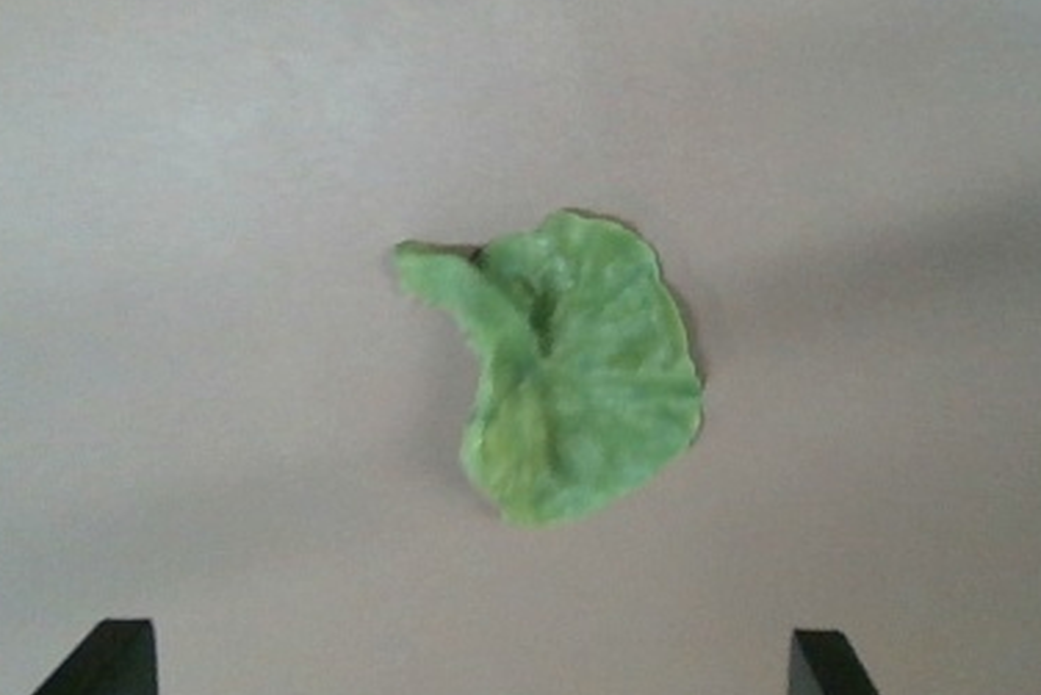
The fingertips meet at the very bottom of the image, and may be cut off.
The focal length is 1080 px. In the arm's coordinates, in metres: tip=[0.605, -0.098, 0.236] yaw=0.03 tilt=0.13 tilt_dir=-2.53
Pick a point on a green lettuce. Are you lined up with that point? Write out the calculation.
Green lettuce: pixel (585, 402)
Where the gripper would land: (581, 347)
Gap right in the picture ≈ 0.000 m
Gap up in the picture ≈ -0.021 m
Picture right, in the arm's axes = (cos(yaw), sin(yaw)) = (cos(0.03), sin(0.03)) = (1.000, 0.030)
Picture up, in the arm's axes = (-sin(yaw), cos(yaw)) = (-0.030, 1.000)
Move = gap right × picture right + gap up × picture up = 0.000 × (1.000, 0.030) + (-0.021) × (-0.030, 1.000) = (0.001, -0.021) m
Goal = tip + move = (0.605, -0.098) + (0.001, -0.021) = (0.606, -0.119) m
Distance to move = √(0.001² + (-0.021)²) = 0.021 m
Lined up (within 0.02 m)? 0.021 ≥ 0.02, so no
